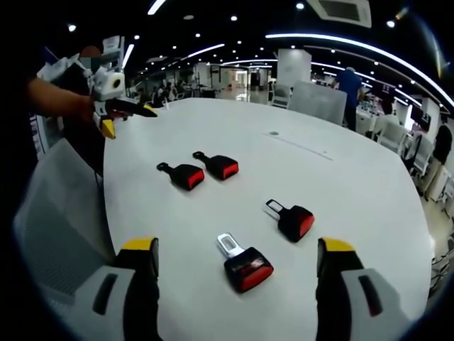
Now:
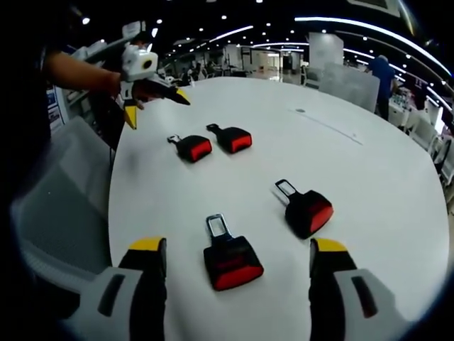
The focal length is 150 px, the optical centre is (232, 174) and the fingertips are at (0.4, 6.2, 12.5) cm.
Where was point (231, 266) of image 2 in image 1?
[250, 270]
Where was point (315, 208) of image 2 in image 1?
[301, 218]
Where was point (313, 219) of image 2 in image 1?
[301, 227]
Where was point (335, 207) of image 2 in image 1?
[315, 215]
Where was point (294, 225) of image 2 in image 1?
[287, 233]
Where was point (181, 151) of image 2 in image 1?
[176, 180]
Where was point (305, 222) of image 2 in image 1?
[296, 229]
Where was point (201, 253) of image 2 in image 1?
[220, 266]
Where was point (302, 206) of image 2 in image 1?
[291, 218]
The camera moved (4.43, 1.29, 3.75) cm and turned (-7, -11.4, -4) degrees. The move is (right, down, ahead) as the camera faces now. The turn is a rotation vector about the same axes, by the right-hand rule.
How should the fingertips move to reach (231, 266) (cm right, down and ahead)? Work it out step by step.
Same point in image 1: (250, 270)
Lens distortion: significant, but it mostly cancels in the depth
Corrected for the turn = (250, 270) rotated by (7, 11.4, 4) degrees = (273, 251)
Disparity in x = 273 - 231 = 42 px
Pixels from centre = 273 - 232 = 41 px
Depth = (focal length · move right - pixels from centre · move ahead) / disparity = (150 · 4.43 - 41 · 3.75) / 42 = (664.5 - 153.75) / 42 = 510.75 / 42 = 12.2 cm
Right of the camera ≈ -0.1 cm
Down from the camera ≈ 8.6 cm
From the fingertips = (right, down, depth) - fingertips = (-0.1, 8.6, 12.2) - (0.4, 6.2, 12.5) = (-0.5, 2.4, -0.3) cm
Between the fingers? no
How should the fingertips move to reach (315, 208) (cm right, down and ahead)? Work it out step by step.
Same point in image 1: (301, 218)
Lens distortion: significant, but it mostly cancels in the depth
Corrected for the turn = (301, 218) rotated by (7, 11.4, 4) degrees = (335, 209)
Disparity in x = 335 - 315 = 20 px
Pixels from centre = 335 - 232 = 103 px
Depth = (focal length · move right - pixels from centre · move ahead) / disparity = (150 · 4.43 - 103 · 3.75) / 20 = (664.5 - 386.25) / 20 = 278.25 / 20 = 13.9 cm
Right of the camera ≈ 8.7 cm
Down from the camera ≈ 3.6 cm
From the fingertips = (right, down, depth) - fingertips = (8.7, 3.6, 13.9) - (0.4, 6.2, 12.5) = (8.3, -2.6, 1.4) cm
Between the fingers? no
